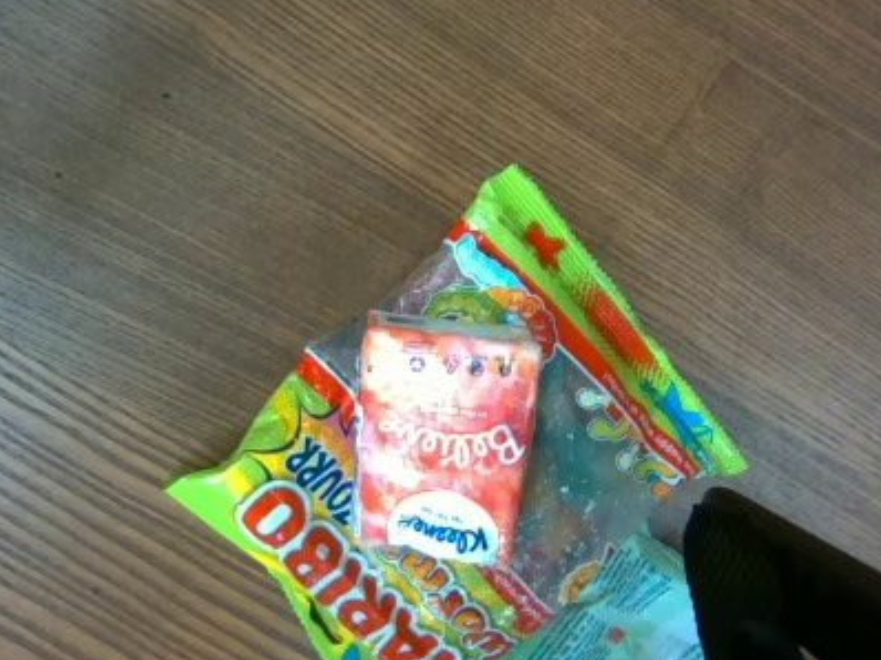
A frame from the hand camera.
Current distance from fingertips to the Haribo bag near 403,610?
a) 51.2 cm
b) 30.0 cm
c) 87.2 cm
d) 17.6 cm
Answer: d)
